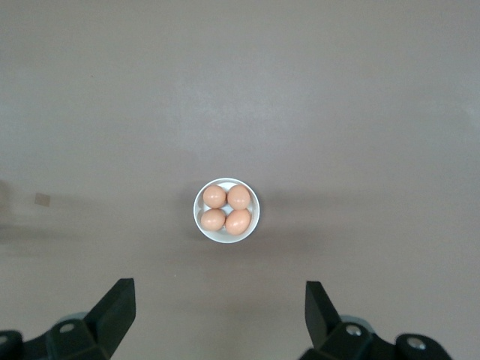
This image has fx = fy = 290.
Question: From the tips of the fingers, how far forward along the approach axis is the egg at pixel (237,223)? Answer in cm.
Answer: about 35.2 cm

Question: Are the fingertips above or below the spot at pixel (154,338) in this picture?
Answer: above

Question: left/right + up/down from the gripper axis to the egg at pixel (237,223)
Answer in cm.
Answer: right 0.6 cm, down 5.6 cm

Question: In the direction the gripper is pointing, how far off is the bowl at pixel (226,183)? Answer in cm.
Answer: about 38.5 cm

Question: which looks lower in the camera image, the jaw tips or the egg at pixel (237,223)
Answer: the jaw tips

